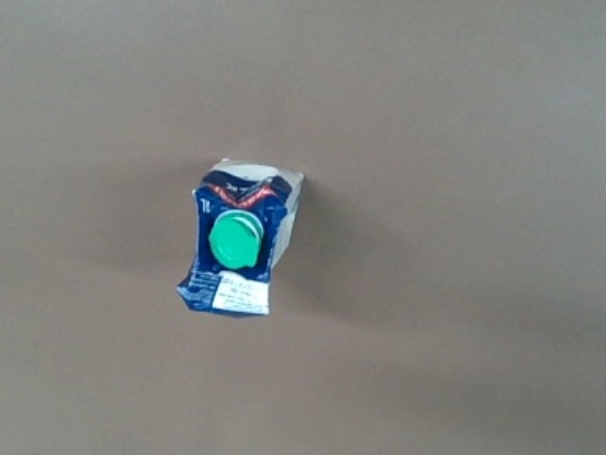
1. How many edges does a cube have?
Twelve edges
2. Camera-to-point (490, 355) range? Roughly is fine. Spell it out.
fifty-nine centimetres
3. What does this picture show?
A blue and white carton with a green cap is seen from above on a plain brownish-grey surface.
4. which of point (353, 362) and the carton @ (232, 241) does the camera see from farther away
point (353, 362)
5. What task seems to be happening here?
No clear task is visible, though the camera may be lining up to pick up the object below it.
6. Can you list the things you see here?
A carton on a plain surface
